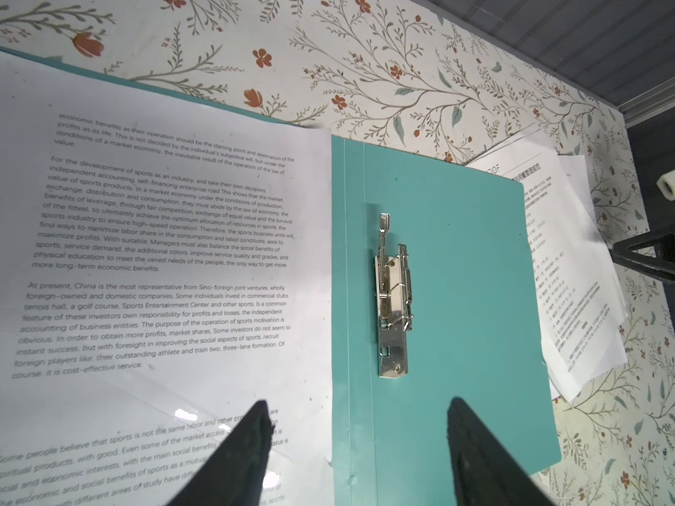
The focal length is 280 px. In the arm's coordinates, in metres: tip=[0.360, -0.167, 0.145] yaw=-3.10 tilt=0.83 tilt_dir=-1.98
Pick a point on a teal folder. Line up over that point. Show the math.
Teal folder: pixel (454, 208)
Going straight down, the gripper lands at: (277, 372)
Error right in the image ≈ 0.187 m
Error up in the image ≈ 0.153 m
Image right, in the arm's axes = (cos(yaw), sin(yaw)) = (cos(-3.10), sin(-3.10)) = (-0.999, -0.042)
Image up, in the arm's axes = (-sin(yaw), cos(yaw)) = (0.042, -0.999)
Move = error right × image right + error up × image up = 0.187 × (-0.999, -0.042) + 0.153 × (0.042, -0.999) = (-0.180, -0.161) m
Target = tip + move = (0.360, -0.167) + (-0.180, -0.161) = (0.180, -0.328) m
Distance to move = √((-0.180)² + (-0.161)²) = 0.241 m
Already lined up (within 0.02 m)? 0.241 ≥ 0.02, so no
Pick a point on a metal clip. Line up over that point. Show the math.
Metal clip: pixel (392, 275)
Going straight down, the gripper lands at: (277, 372)
Error right in the image ≈ 0.095 m
Error up in the image ≈ 0.073 m
Image right, in the arm's axes = (cos(yaw), sin(yaw)) = (cos(-3.10), sin(-3.10)) = (-0.999, -0.042)
Image up, in the arm's axes = (-sin(yaw), cos(yaw)) = (0.042, -0.999)
Move = error right × image right + error up × image up = 0.095 × (-0.999, -0.042) + 0.073 × (0.042, -0.999) = (-0.092, -0.077) m
Target = tip + move = (0.360, -0.167) + (-0.092, -0.077) = (0.268, -0.244) m
Distance to move = √((-0.092)² + (-0.077)²) = 0.120 m
Already lined up (within 0.02 m)? 0.120 ≥ 0.02, so no
